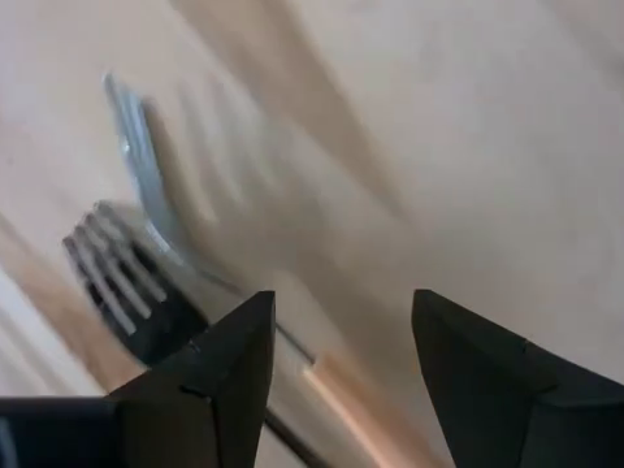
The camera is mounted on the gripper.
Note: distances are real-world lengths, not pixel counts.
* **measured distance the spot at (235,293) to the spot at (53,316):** 6.0 cm.
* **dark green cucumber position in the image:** Not in this picture.
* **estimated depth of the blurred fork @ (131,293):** 12.9 cm.
